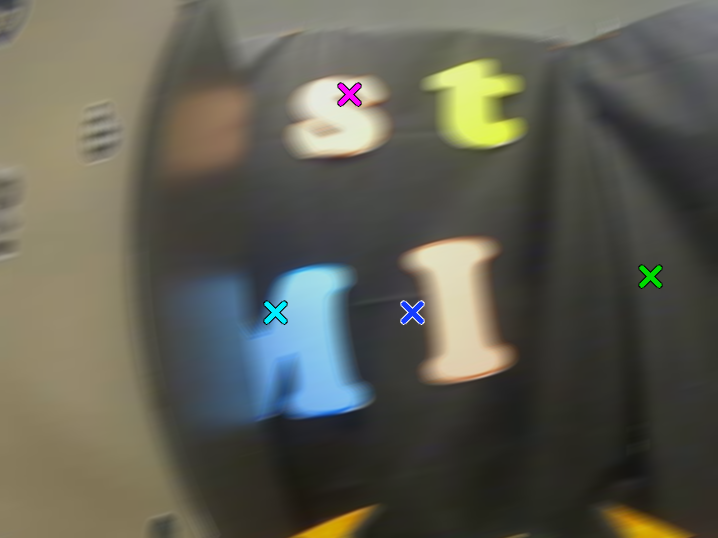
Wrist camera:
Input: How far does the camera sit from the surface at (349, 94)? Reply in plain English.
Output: 61.8 cm, roughly.
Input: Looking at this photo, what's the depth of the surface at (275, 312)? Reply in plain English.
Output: 55.1 cm.
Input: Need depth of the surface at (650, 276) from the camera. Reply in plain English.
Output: That's 47.7 cm.
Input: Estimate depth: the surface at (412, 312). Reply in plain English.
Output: It's 55.3 cm away.
